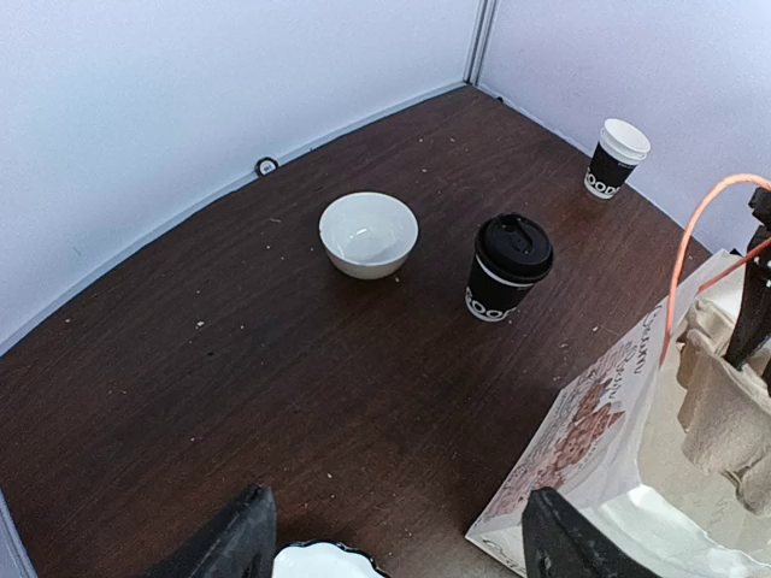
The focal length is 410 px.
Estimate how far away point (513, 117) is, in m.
0.77
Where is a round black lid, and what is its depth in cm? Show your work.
Location: (512, 246)
Edges: (480, 230), (550, 265)
Apparent size = sqrt((550 - 480)^2 + (265 - 230)^2) = 78 px
Actual size: about 8.3 cm
Distance = focal length * actual size / apparent size = 410 * 8.3 / 78 = 43.6 cm
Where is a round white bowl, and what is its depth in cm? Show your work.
Location: (368, 229)
Edges: (321, 235), (417, 235)
Apparent size = 417 - 321 = 96 px
Actual size: about 11.4 cm
Distance = focal length * actual size / apparent size = 410 * 11.4 / 96 = 48.7 cm
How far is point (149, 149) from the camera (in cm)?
45.5
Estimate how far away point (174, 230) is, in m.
0.53
